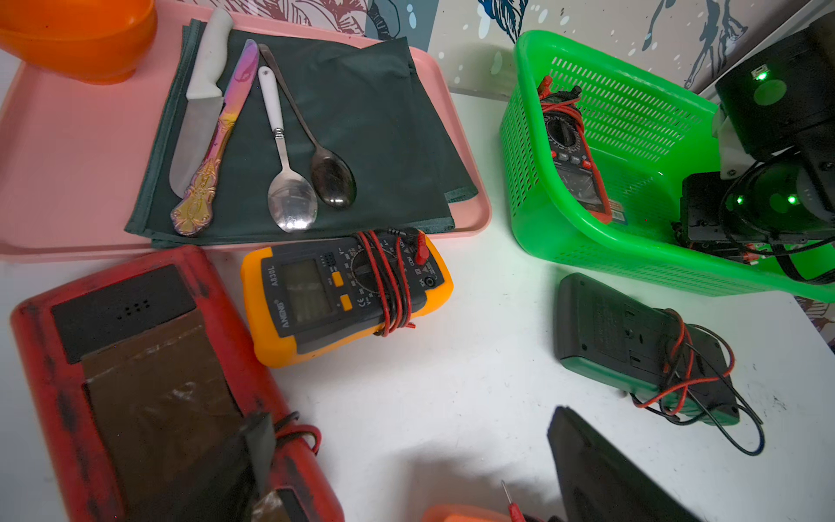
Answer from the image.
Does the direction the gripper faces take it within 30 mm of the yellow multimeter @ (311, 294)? no
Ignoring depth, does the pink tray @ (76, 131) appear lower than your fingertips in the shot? No.
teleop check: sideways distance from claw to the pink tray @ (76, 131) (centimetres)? I'd say 25.7 cm to the left.
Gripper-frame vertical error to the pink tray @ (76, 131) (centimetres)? It's 6.6 cm up in the gripper's frame.
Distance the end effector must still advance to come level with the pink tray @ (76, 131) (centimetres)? Approx. 17.7 cm.
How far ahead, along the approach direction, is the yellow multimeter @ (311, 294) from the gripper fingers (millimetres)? Roughly 91 mm ahead of the tips.
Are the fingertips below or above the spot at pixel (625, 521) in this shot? The fingertips appear above the spot at pixel (625, 521) in the shot.
